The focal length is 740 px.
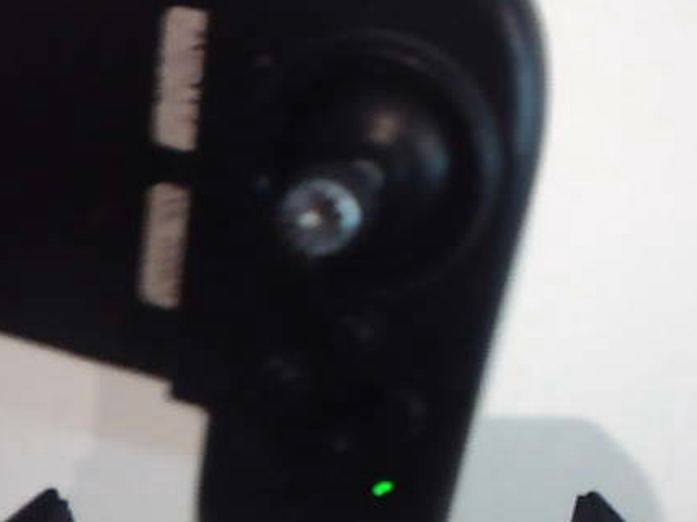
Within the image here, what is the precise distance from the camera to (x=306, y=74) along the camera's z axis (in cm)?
10.0

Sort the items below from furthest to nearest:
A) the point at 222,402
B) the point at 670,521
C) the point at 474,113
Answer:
the point at 670,521, the point at 222,402, the point at 474,113

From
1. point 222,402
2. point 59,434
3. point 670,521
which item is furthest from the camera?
point 59,434

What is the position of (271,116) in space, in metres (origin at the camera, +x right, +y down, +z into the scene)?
(-0.011, -0.020, 0.104)

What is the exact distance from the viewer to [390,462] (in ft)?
0.358

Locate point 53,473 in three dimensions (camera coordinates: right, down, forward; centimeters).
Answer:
(-7.0, 5.0, 18.4)

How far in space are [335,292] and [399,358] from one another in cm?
1.3

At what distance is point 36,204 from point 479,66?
77 mm

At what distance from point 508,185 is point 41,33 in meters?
0.075

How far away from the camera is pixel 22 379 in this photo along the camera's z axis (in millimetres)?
177

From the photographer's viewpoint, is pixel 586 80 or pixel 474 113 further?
pixel 586 80

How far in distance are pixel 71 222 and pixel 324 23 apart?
0.056 m

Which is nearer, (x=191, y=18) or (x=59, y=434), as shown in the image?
(x=191, y=18)

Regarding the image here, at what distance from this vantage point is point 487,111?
0.298ft

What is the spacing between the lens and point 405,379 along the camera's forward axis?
10.4cm

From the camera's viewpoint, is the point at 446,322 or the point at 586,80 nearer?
the point at 446,322

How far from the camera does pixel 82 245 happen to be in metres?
0.126

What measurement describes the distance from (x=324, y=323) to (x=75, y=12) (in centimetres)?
6.0

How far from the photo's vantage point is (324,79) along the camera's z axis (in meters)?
0.098

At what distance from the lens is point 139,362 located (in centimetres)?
13.1

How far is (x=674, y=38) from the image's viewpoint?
0.375ft

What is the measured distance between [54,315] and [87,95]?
0.039 metres

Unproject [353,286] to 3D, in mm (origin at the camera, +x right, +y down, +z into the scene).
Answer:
(1, 3, 103)
